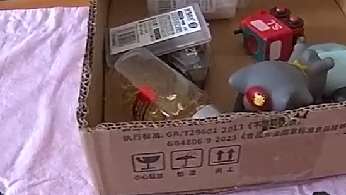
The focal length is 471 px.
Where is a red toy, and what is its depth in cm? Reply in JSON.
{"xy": [267, 36], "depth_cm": 37.7}
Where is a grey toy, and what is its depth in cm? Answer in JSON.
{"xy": [273, 87], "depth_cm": 30.9}
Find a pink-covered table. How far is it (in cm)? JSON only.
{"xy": [12, 140], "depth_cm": 36.5}
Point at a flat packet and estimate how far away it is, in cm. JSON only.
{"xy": [159, 36], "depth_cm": 38.8}
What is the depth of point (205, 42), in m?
0.383
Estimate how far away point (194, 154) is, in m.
0.290
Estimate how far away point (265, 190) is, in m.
0.324
